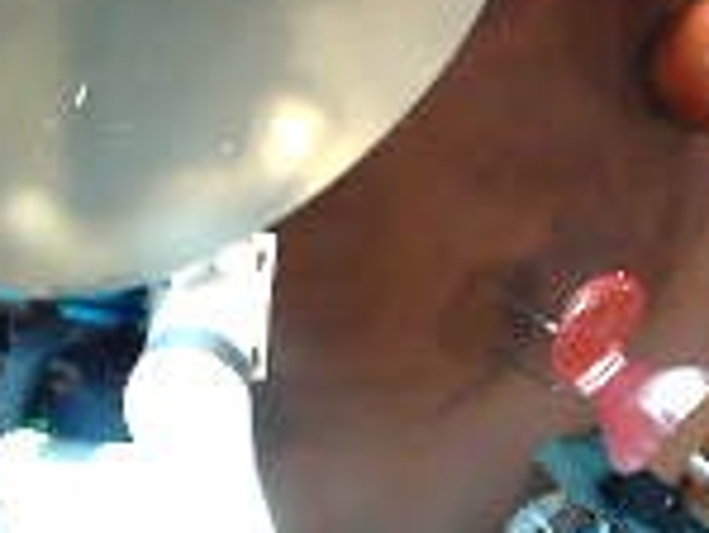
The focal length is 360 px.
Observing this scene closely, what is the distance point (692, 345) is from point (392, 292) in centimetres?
282.2

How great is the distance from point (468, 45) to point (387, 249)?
29.24 inches

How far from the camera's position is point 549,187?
1.241 meters

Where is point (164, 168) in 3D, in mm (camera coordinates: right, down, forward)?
(-164, -74, 292)

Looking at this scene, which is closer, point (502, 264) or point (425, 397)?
point (502, 264)

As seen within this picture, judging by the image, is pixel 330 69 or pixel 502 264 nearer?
pixel 330 69

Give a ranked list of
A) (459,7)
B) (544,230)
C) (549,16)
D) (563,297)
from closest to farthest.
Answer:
(459,7), (549,16), (544,230), (563,297)

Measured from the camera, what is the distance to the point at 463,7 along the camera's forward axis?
0.897 ft

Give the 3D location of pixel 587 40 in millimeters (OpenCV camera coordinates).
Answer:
(868, -889, 1005)

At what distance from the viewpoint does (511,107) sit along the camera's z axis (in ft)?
3.555

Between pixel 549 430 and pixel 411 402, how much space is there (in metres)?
1.068

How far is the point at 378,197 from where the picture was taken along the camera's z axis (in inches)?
44.95

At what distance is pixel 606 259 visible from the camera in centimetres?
146.6

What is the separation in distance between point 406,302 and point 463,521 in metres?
1.801

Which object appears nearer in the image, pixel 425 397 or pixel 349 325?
pixel 349 325

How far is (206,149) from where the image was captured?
0.959 ft

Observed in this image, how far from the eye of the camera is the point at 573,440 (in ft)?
6.325

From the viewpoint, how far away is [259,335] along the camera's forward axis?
44.2 centimetres

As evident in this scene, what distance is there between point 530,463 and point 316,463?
1.376 meters

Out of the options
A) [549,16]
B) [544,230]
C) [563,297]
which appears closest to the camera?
[549,16]

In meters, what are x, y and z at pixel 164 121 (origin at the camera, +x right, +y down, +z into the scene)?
(-0.163, -0.109, 0.276)

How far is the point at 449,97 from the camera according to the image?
3.417ft

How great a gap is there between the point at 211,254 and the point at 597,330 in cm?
120.5
